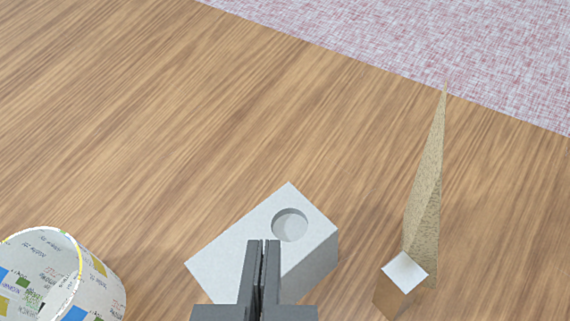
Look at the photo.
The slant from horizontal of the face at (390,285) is 89°.
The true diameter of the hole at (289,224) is 0.024 metres.
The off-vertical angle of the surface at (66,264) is 3°.
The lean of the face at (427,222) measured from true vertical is 0°.
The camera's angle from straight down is 35°.
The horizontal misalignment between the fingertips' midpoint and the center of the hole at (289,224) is 0.058 metres.
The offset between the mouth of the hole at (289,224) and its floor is 0.008 metres.
